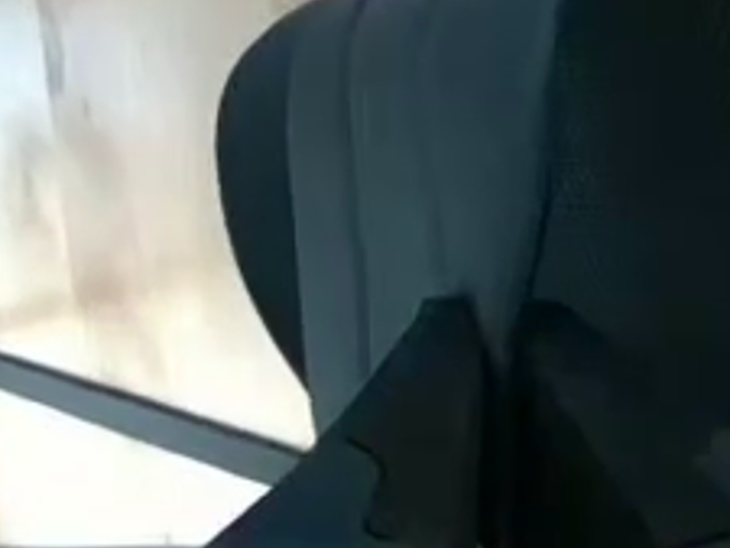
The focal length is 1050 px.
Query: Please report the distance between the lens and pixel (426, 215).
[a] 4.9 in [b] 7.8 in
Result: [a] 4.9 in
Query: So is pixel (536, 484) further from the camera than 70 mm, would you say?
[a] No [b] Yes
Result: [b] Yes
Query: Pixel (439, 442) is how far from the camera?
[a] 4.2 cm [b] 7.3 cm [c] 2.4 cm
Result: [b] 7.3 cm
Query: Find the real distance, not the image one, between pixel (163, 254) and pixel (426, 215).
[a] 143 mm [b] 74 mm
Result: [a] 143 mm
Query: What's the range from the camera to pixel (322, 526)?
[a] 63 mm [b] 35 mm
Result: [a] 63 mm
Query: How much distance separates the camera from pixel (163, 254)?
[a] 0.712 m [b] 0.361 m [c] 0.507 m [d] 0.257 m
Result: [d] 0.257 m
